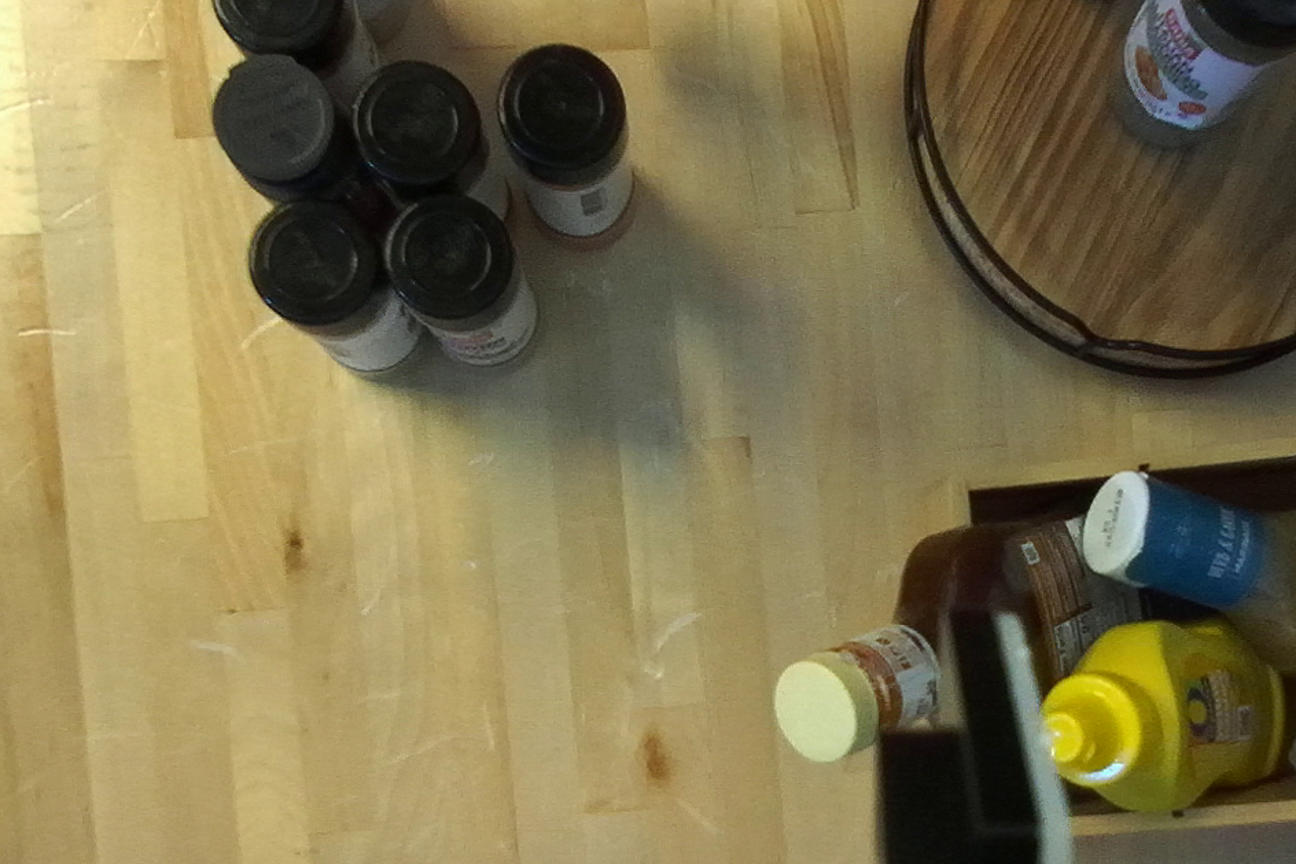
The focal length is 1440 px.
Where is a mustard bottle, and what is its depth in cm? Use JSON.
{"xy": [1163, 724], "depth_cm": 52.3}
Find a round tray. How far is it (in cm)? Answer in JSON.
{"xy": [1173, 260], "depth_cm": 61.6}
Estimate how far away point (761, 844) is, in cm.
62.3
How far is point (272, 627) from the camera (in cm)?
60.2
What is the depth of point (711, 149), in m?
0.621
